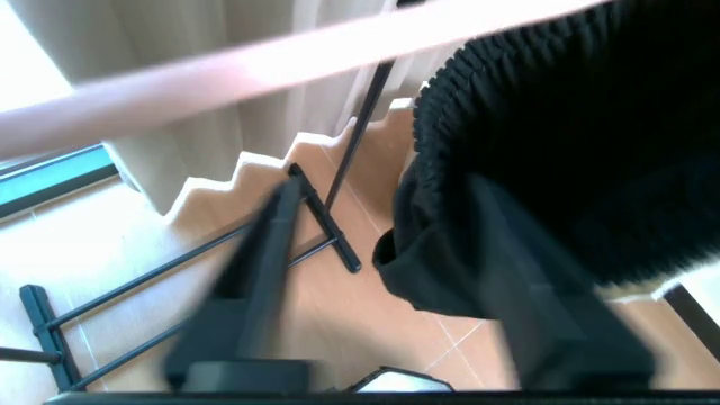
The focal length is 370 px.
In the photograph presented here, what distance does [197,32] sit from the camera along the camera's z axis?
0.632 m

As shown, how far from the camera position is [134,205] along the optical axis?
3.399 ft

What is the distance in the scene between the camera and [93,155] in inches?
39.69

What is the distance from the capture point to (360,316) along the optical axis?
1076 mm

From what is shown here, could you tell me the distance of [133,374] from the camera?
87.9 centimetres

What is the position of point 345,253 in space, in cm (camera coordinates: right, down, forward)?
(-3.3, 15.5, 112.1)

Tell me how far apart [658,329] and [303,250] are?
1282mm

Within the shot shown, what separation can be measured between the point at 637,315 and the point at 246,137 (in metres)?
1.460

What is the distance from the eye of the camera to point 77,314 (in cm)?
88.8

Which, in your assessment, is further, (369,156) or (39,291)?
(369,156)

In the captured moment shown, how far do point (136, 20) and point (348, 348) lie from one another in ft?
2.943

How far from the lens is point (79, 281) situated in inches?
36.45

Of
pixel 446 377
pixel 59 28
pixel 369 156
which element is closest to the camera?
pixel 59 28

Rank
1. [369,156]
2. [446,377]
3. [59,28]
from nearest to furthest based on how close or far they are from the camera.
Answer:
[59,28] → [446,377] → [369,156]

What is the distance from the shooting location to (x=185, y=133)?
85.7 cm

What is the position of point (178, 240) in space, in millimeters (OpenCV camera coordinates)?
(-503, 105, 1030)

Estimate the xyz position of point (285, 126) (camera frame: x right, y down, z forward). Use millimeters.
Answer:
(-201, -214, 1031)

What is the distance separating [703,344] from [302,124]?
1612mm

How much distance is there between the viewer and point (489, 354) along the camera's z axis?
111.6 cm

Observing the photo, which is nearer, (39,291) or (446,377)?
(39,291)

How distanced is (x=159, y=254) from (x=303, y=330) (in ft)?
1.466

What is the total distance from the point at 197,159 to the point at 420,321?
789 mm

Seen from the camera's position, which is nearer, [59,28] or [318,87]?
[59,28]
